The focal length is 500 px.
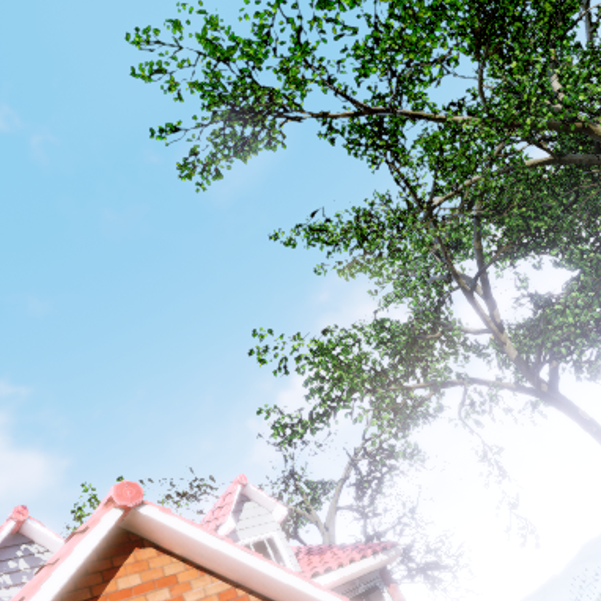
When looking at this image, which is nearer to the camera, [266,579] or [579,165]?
[266,579]

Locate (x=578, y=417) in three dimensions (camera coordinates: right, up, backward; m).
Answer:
(9.43, -3.75, -17.80)

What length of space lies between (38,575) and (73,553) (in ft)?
0.92

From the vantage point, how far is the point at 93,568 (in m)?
5.08

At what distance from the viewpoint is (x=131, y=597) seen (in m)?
5.11

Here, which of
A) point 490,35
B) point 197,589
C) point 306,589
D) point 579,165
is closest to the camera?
point 197,589

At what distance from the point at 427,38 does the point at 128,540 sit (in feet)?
32.8

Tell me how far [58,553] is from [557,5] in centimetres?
2066

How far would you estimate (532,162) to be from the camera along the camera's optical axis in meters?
16.5

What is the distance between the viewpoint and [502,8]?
14.1 metres

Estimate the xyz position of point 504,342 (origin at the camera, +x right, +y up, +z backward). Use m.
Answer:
(7.82, -1.37, -19.67)

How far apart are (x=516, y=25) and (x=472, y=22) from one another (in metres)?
1.97

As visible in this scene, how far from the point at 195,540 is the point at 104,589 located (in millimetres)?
929

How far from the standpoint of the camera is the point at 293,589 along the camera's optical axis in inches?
233

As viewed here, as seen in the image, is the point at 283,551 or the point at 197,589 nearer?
the point at 197,589

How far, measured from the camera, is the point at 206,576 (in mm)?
5722

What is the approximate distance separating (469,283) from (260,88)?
40.3 feet

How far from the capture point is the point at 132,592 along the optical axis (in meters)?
5.14

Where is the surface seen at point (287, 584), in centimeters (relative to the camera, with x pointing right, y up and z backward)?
(-13, -293, -588)

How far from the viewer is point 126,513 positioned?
17.7ft

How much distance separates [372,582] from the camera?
1598 centimetres

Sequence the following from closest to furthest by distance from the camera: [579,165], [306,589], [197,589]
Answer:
[197,589], [306,589], [579,165]

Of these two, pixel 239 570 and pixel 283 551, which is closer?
pixel 239 570
